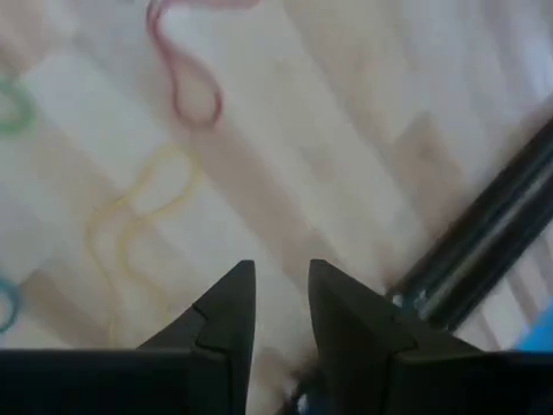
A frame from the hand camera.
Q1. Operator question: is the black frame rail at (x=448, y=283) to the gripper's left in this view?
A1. No

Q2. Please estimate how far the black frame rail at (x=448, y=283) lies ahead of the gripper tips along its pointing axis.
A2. Around 0.187 m

